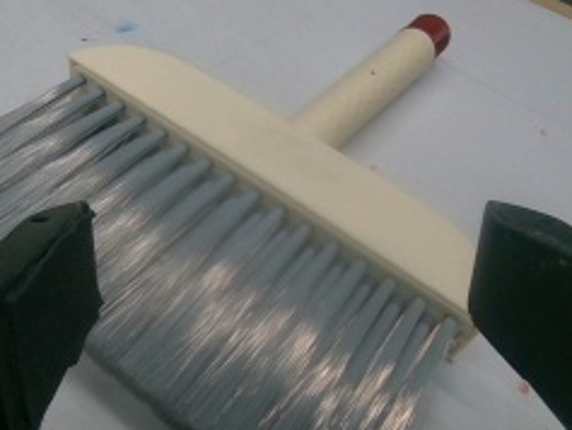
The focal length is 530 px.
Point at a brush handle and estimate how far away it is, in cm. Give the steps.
Location: (358, 95)
Edge pixels: (361, 64), (392, 101)
Span in pixels = √((392 − 361)² + (101 − 64)²) = 48 px
Real span ≈ 2.1 cm
Depth = focal length × real span ÷ span in pixels = 530 × 2.1 ÷ 48 = 23.2 cm
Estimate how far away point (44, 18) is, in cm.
23.5
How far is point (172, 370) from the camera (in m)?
0.131
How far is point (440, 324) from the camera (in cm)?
15.1
